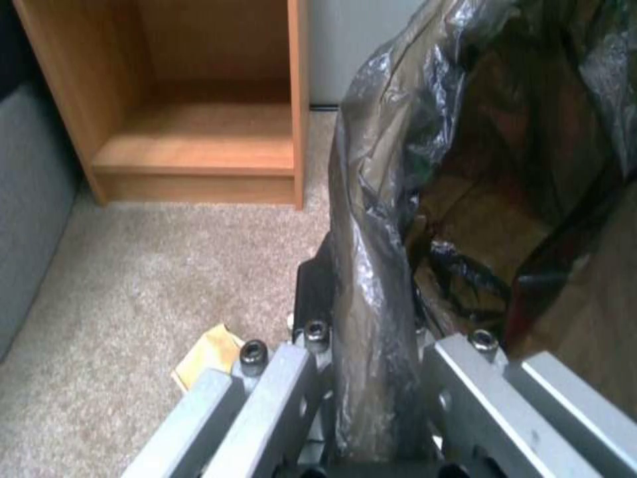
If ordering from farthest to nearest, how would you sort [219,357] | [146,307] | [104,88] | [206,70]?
[206,70]
[104,88]
[146,307]
[219,357]

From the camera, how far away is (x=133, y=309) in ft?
1.589

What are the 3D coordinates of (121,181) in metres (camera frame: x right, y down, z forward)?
(-0.375, -0.086, 0.621)

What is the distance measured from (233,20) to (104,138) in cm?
33.8

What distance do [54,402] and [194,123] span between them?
43.7cm

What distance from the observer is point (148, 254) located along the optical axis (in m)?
0.550

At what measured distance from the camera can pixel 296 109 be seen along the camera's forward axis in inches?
20.67

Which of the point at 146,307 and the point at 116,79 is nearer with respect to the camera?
the point at 146,307

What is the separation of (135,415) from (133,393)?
2.4 cm

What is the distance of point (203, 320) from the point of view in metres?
0.474

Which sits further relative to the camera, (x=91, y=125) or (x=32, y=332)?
(x=91, y=125)

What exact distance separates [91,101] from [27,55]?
0.345ft

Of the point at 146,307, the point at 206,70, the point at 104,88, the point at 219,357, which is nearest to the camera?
the point at 219,357

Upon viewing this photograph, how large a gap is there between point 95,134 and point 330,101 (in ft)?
1.712

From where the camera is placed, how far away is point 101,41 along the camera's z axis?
616 millimetres

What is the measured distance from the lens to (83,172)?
640 mm

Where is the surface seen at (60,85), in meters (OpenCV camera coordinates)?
(-0.410, -0.186, 0.517)

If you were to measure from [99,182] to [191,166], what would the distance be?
0.618ft

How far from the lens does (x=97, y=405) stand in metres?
0.397

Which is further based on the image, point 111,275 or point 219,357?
point 111,275

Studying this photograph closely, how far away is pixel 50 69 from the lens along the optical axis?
19.50 inches

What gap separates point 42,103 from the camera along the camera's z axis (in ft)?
1.704

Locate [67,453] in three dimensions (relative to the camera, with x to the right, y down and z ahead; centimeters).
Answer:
(-28.2, 17.7, 36.6)
